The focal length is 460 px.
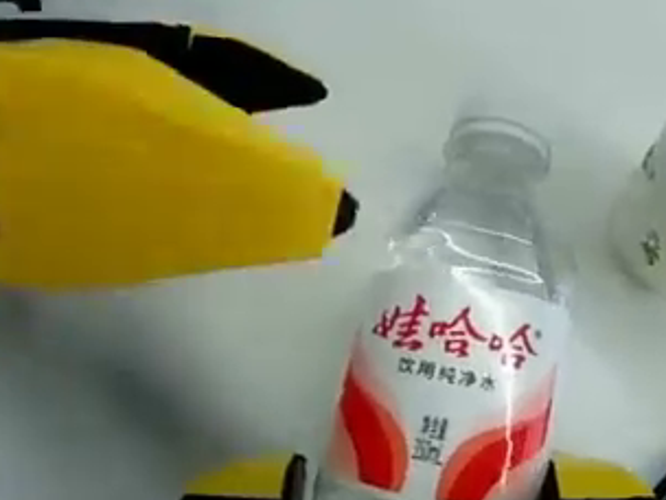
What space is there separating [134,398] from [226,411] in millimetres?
35

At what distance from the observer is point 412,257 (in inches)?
3.94

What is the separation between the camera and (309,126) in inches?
6.90

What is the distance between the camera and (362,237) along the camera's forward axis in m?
0.16

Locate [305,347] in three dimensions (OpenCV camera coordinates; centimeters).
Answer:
(-0.9, 3.1, 14.6)

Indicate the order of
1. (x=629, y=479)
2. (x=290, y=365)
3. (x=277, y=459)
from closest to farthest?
(x=629, y=479)
(x=277, y=459)
(x=290, y=365)

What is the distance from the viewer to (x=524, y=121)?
0.17 m

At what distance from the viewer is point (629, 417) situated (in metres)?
0.13

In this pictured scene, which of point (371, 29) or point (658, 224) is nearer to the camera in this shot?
point (658, 224)

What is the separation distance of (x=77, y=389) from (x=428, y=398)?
0.13 meters

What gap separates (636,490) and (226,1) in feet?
0.83

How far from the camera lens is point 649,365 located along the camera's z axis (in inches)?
5.15

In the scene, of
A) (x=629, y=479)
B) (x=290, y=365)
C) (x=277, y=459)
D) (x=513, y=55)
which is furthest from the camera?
(x=513, y=55)

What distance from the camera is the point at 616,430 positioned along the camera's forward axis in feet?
0.41

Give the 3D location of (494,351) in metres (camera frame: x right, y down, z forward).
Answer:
(0.032, 0.020, 0.086)

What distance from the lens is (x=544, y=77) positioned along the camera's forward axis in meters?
0.18

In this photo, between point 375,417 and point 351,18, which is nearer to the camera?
point 375,417

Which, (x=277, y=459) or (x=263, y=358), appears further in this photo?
(x=263, y=358)

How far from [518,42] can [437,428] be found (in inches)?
6.93

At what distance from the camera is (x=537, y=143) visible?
6.47 inches

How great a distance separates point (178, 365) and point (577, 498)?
0.12 metres

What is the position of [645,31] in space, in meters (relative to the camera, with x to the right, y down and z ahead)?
(0.160, -0.119, 0.185)
